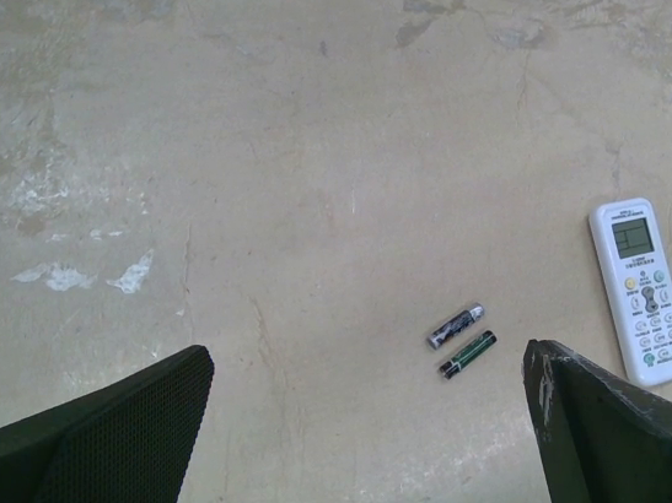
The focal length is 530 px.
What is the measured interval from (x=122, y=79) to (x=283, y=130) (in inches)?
3.98

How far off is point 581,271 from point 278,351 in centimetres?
22.1

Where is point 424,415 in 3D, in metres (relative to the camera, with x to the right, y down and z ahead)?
(0.058, 0.106, 0.336)

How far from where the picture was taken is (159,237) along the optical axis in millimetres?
333

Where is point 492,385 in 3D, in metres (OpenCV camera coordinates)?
(0.106, 0.091, 0.344)

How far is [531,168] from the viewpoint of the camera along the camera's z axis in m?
0.37

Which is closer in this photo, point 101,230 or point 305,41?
point 101,230

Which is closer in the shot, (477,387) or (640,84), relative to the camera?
(477,387)

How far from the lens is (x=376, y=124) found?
14.24 inches

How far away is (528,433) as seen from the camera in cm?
34.2

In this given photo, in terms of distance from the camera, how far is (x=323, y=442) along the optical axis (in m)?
0.33

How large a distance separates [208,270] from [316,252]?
0.219 ft

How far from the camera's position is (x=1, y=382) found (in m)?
0.31

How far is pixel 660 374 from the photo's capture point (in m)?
0.34

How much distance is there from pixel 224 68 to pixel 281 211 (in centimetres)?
10.1

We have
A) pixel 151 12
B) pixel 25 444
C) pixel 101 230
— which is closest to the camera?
pixel 25 444

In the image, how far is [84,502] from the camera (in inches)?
3.69

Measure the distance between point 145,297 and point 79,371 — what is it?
5.3 centimetres

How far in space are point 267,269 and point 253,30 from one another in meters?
0.16

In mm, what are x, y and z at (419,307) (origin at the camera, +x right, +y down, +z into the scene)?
(56, 37, 346)

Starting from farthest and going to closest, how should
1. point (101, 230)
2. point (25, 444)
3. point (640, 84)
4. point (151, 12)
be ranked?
point (640, 84)
point (151, 12)
point (101, 230)
point (25, 444)

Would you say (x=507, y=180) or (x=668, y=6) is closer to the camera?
(x=507, y=180)

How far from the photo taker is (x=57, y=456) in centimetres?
8.7
